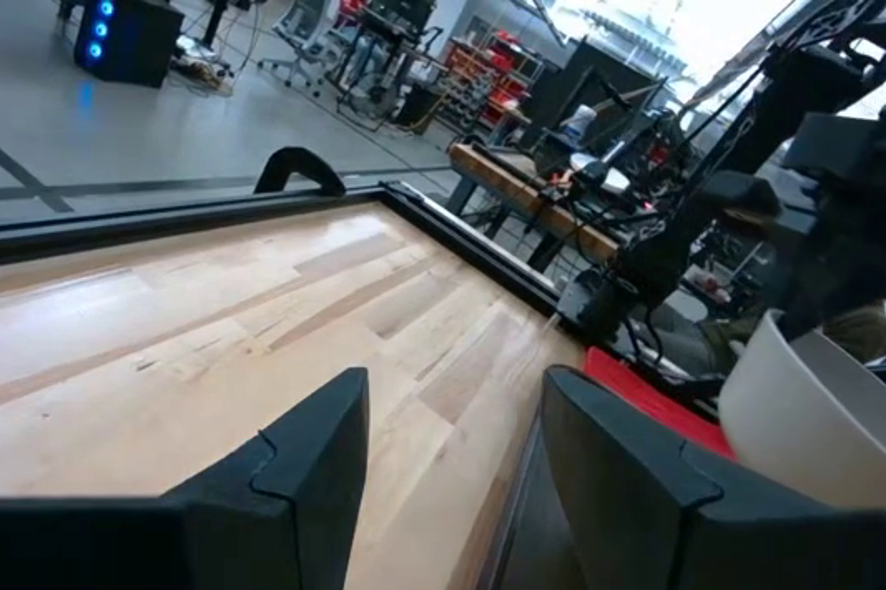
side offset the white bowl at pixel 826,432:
right by 181 mm
